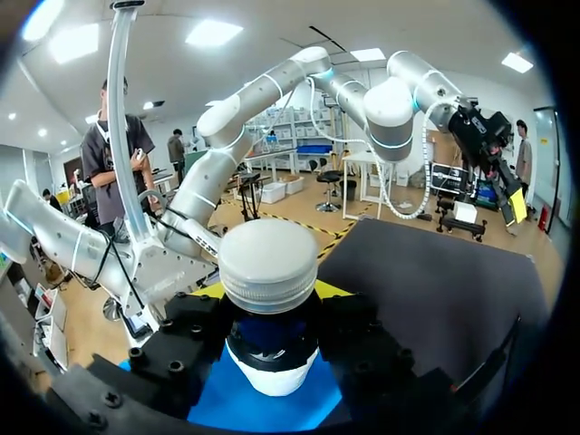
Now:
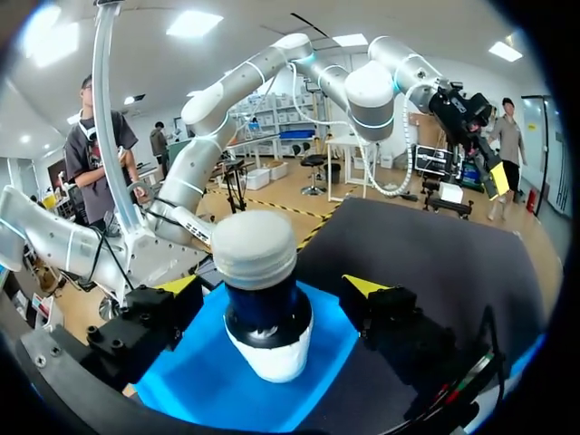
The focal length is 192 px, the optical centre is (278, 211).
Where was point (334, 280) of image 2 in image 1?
hidden
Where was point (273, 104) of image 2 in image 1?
[291, 118]
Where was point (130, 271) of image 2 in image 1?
[136, 279]
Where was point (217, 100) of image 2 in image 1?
[234, 112]
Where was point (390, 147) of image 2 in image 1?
[406, 165]
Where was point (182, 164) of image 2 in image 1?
[196, 176]
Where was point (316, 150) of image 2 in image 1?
[333, 166]
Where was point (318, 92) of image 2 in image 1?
[336, 108]
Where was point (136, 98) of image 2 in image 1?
[155, 104]
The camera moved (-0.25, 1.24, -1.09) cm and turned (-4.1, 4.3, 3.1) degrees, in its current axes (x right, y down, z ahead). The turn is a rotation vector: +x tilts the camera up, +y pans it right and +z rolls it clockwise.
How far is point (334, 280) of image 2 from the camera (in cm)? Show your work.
Match in image 1: hidden, so can't triangulate
Estimated depth ~ 30.1 cm
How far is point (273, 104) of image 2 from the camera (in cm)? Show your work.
Match in image 1: (291, 118)
Lens distortion: too large to triangulate
Estimated depth ~ 412.8 cm
